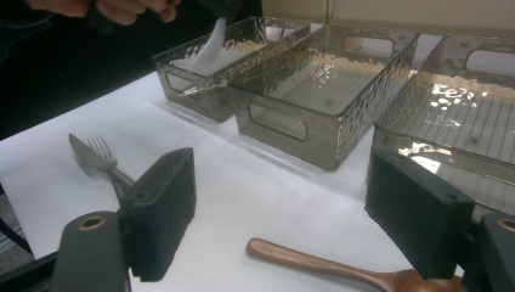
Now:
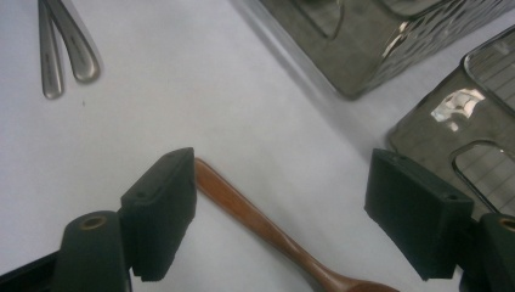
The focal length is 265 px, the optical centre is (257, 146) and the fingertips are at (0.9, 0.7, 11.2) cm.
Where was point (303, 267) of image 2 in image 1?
[355, 279]
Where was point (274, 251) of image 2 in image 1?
[329, 277]
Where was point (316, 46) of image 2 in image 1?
[298, 148]
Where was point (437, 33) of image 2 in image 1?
[361, 118]
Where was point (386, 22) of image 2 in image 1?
[330, 121]
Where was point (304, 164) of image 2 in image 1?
[323, 218]
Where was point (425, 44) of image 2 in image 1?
[358, 125]
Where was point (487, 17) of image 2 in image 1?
[385, 102]
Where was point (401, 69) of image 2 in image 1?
[354, 143]
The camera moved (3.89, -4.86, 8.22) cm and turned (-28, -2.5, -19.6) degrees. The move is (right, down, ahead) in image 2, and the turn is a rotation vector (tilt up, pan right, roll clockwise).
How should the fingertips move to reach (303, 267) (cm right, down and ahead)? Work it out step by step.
Match in image 1: (355, 279)
Lens distortion: small
With the camera's turn undone = (355, 279) rotated by (28, 2.5, 19.6) degrees = (331, 166)
Shift in y = 166 - 267 = -101 px
Pixels from centre = 166 - 146 = 20 px
Depth = (focal length * move down - pixels from centre * move ahead) / shift = (265 * (-4.86) - 20 * 8.22) / (-101) = (-1287.9 - 164.4) / (-101) = -1452.3 / (-101) = 14.4 cm
Right of the camera = (x - centre x) * depth / focal length = (303 - 257) * 14.4 / 265 = 2.5 cm
Down from the camera = (y - centre y) * depth / focal length = (267 - 146) * 14.4 / 265 = 6.6 cm
Offset = (right, down, depth) - fingertips = (2.5, 6.6, 14.4) - (0.9, 0.7, 11.2) = (1.6, 5.9, 3.2) cm
Would the fingertips close on that exact spot? no
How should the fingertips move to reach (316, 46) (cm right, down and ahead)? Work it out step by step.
Match in image 1: (298, 148)
Lens distortion: small
With the camera's turn undone = (298, 148) rotated by (28, 2.5, 19.6) degrees = (336, 29)
Shift in x = 336 - 316 = 20 px
Pixels from centre = 336 - 257 = 79 px
Depth = (focal length * move right - pixels from centre * move ahead) / shift = (265 * 3.89 - 79 * 8.22) / 20 = (1030.85 - 649.38) / 20 = 381.47 / 20 = 19.1 cm
Right of the camera = (x - centre x) * depth / focal length = (316 - 257) * 19.1 / 265 = 4.3 cm
Down from the camera = (y - centre y) * depth / focal length = (46 - 146) * 19.1 / 265 = -7.2 cm
Offset = (right, down, depth) - fingertips = (4.3, -7.2, 19.1) - (0.9, 0.7, 11.2) = (3.4, -7.9, 7.9) cm
Would the fingertips close on that exact spot? no
